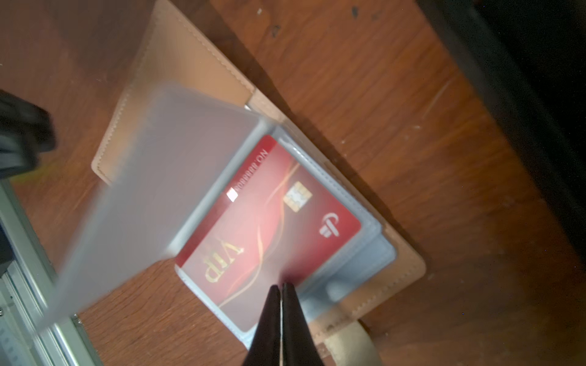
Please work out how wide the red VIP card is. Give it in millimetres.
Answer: The real-world width of the red VIP card is close to 53 mm.
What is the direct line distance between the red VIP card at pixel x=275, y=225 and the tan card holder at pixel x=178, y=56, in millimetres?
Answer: The actual distance between the red VIP card at pixel x=275, y=225 and the tan card holder at pixel x=178, y=56 is close to 94 mm.
